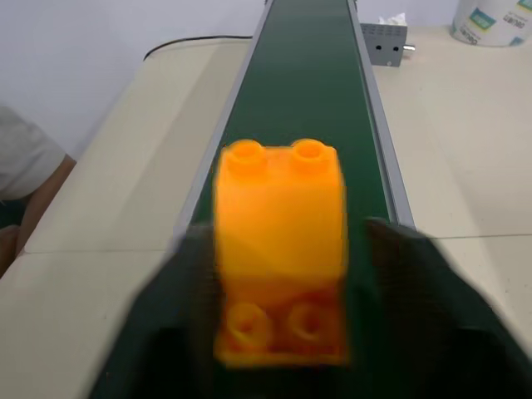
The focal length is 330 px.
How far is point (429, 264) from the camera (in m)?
0.071
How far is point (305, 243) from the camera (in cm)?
8.9
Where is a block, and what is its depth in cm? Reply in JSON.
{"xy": [282, 250], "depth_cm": 9.0}
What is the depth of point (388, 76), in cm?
37.0
